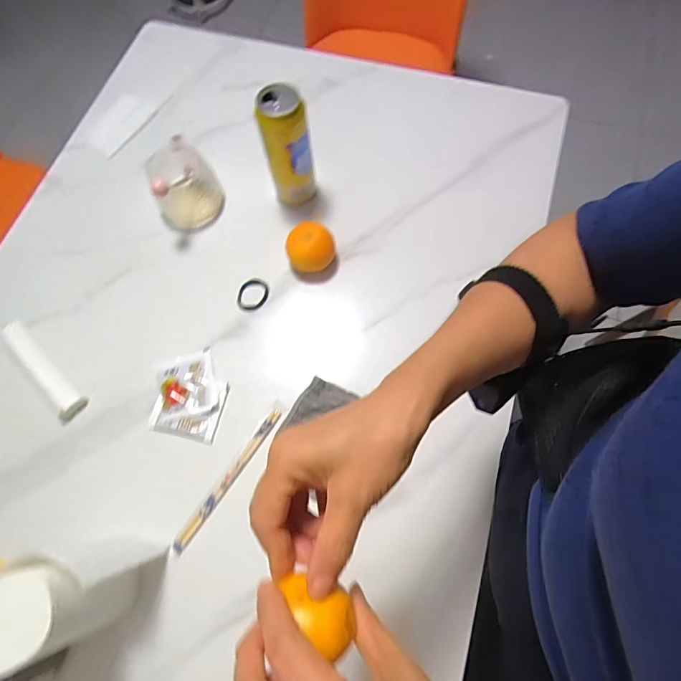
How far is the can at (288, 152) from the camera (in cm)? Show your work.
Endpoints: (276, 82), (293, 206)
True span ≈ 17.7 cm
Span in pixels = √((293 - 276)² + (206 - 82)²) = 125 px
Focal length ≈ 430 px
Depth = focal length · true span / span in pixels = 430 · 17.7 / 125 = 60.9 cm
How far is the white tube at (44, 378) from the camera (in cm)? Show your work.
Endpoints: (2, 328), (78, 415)
True span ≈ 15.6 cm
Span in pixels = √((78 - 2)² + (415 - 328)²) = 116 px
Depth = focal length · true span / span in pixels = 430 · 15.6 / 116 = 57.8 cm
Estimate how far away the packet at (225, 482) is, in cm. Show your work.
Endpoints: (280, 409), (171, 556)
True span ≈ 22.7 cm
Span in pixels = √((280 - 171)² + (556 - 409)²) = 183 px
Depth = focal length · true span / span in pixels = 430 · 22.7 / 183 = 53.3 cm
